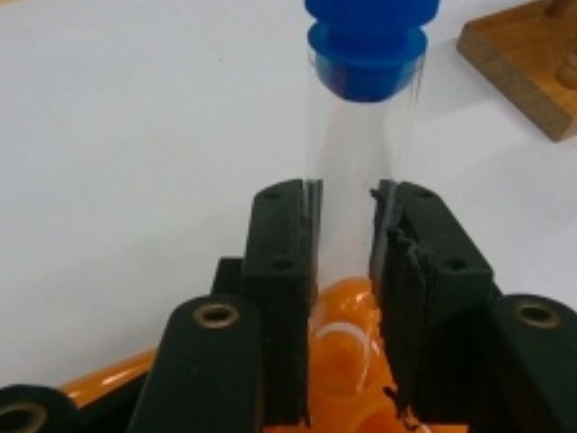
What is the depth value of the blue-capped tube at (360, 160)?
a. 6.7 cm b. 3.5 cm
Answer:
a
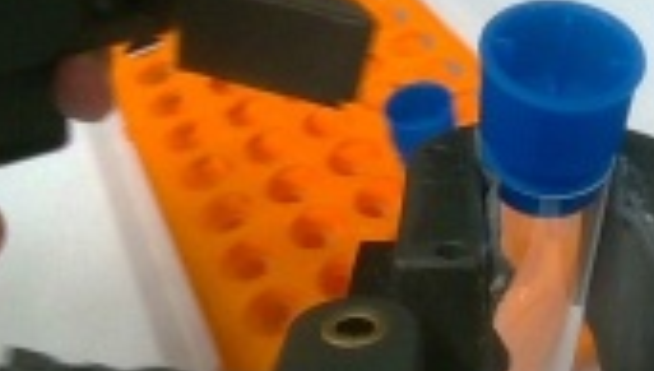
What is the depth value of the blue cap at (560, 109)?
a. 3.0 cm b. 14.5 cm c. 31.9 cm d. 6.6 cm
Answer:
d
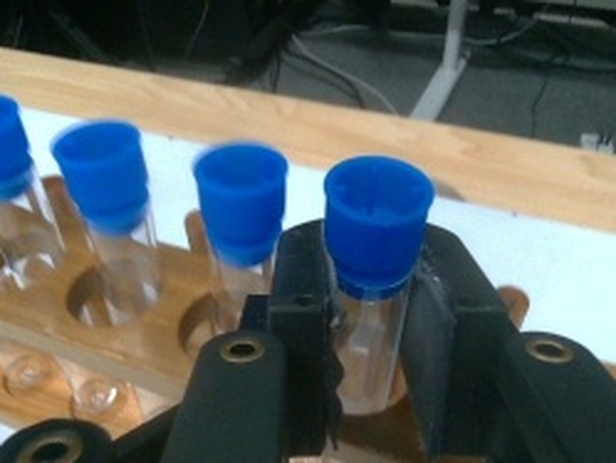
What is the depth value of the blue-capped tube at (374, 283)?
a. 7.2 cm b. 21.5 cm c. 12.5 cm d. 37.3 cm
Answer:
a
